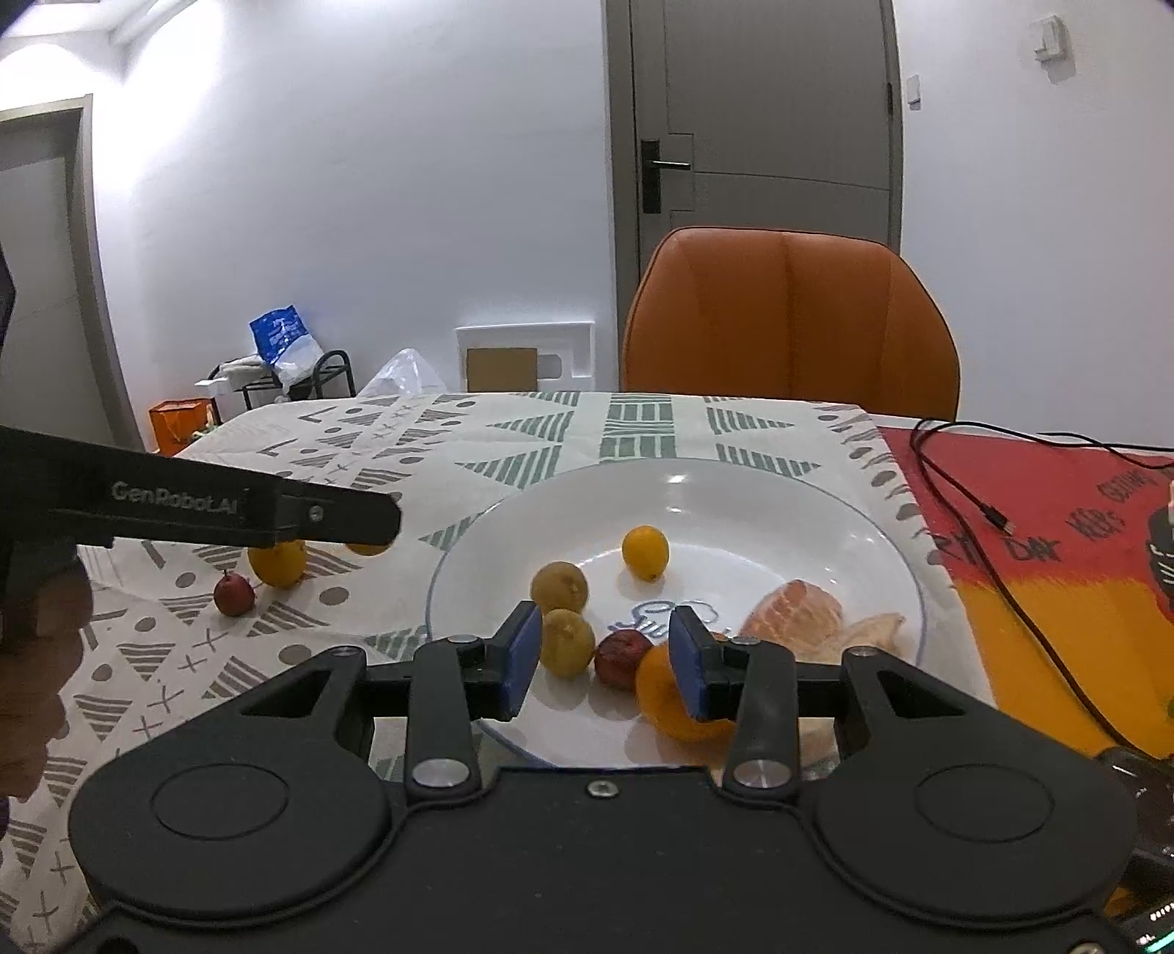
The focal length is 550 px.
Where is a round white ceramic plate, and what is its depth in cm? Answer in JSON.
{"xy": [743, 531], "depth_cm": 28.4}
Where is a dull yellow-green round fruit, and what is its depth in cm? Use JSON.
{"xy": [569, 641], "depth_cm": 20.7}
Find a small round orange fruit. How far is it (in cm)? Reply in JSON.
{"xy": [279, 564], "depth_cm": 26.6}
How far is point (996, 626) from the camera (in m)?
0.228
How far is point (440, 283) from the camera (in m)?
1.694
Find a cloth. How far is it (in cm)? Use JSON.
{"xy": [165, 657], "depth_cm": 21.9}
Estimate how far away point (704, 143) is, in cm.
137.4
